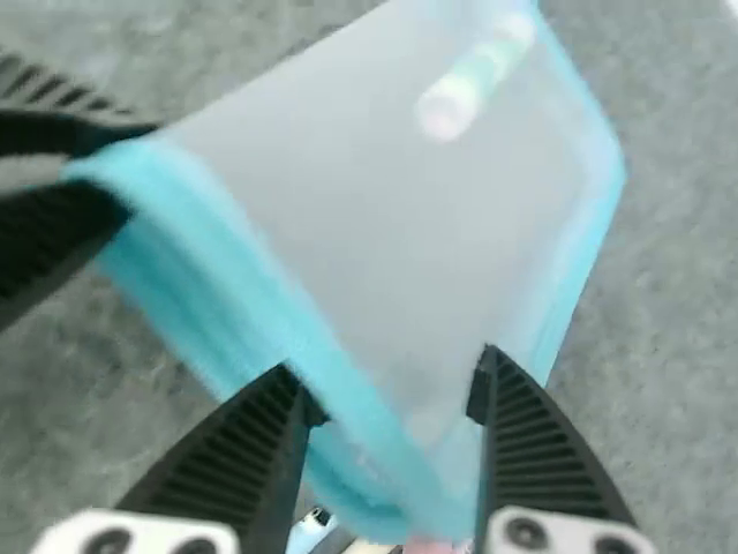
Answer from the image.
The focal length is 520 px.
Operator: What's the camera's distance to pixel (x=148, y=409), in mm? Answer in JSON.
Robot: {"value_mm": 186}
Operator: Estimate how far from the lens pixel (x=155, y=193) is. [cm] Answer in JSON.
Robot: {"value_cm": 10.0}
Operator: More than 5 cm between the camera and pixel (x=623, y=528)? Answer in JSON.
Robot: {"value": true}
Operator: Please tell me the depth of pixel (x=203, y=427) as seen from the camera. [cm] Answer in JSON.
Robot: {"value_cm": 9.5}
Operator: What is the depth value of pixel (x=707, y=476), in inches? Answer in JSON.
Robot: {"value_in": 10.3}
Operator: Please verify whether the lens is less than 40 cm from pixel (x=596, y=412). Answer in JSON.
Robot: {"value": true}
